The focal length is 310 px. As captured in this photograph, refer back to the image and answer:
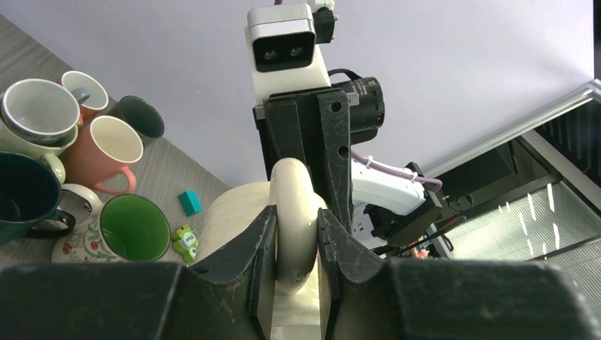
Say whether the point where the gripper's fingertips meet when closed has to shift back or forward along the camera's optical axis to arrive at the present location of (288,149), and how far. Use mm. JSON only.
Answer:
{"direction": "forward", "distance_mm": 69}

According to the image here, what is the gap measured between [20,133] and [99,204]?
0.116m

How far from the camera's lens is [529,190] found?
12.754 feet

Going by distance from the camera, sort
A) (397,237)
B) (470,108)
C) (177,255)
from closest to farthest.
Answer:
(397,237) < (177,255) < (470,108)

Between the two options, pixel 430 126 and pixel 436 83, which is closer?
pixel 436 83

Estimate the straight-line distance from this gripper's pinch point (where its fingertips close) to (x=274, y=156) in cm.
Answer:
8.8

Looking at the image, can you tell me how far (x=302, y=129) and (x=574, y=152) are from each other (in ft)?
14.493

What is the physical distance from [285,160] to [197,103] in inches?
24.52

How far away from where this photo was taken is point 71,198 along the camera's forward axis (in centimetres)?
39.0

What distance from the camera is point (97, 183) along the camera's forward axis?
0.477 metres

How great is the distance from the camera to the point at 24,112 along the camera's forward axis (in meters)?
0.359

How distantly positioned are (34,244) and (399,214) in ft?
1.693

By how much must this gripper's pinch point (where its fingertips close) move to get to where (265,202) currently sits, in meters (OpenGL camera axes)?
(-0.016, 0.001, -0.014)

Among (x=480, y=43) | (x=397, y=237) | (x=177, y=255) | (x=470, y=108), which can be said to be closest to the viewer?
(x=397, y=237)

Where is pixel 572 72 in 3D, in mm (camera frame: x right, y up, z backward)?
(682, 250, -760)

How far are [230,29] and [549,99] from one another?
836mm

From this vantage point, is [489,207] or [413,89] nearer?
[413,89]

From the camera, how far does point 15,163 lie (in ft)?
1.161

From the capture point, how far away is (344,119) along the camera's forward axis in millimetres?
219

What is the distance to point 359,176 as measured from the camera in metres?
0.406

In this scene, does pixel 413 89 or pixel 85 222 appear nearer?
pixel 85 222

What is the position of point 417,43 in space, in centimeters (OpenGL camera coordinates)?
(25.2, 27.8, -65.7)

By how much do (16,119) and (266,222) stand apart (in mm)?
404

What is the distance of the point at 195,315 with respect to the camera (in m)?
0.043

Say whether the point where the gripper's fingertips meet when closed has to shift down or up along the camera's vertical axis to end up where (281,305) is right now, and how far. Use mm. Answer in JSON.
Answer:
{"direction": "down", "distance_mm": 41}

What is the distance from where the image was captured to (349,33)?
62.6 centimetres

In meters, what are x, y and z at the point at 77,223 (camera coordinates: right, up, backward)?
(-0.288, -0.066, -0.391)
